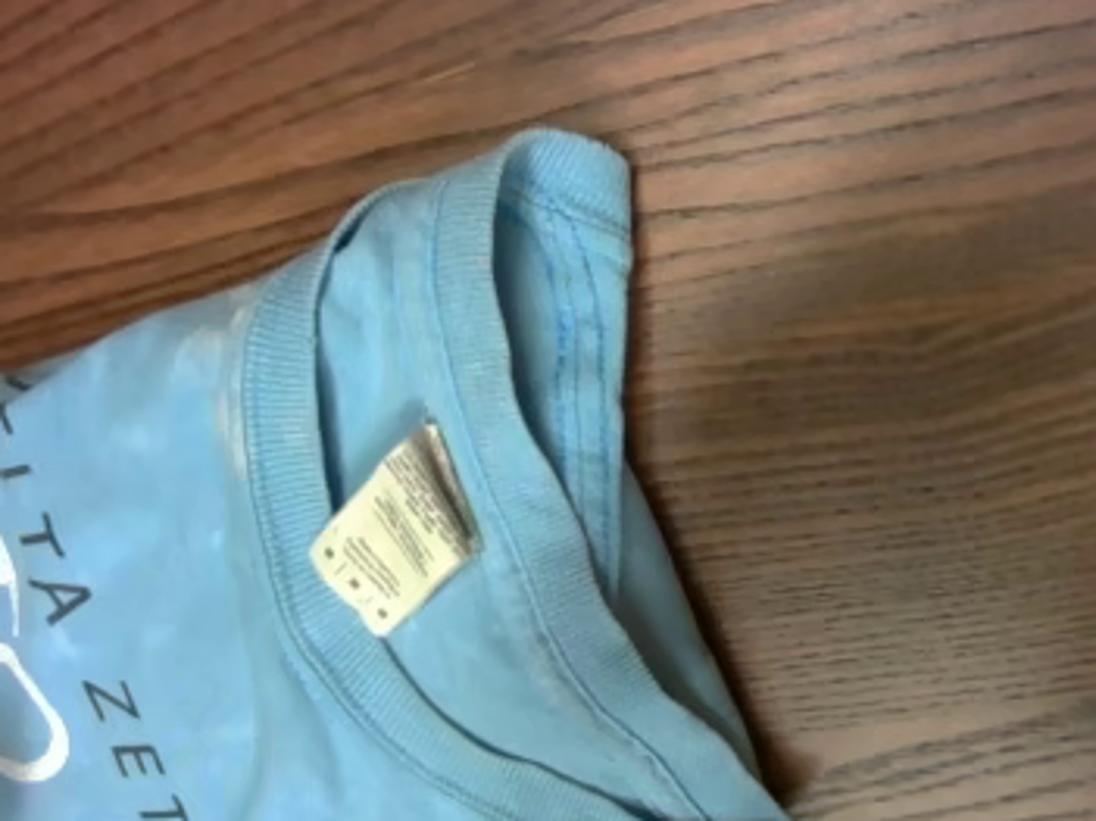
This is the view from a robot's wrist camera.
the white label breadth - 2.6 centimeters
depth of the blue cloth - 24.4 centimeters
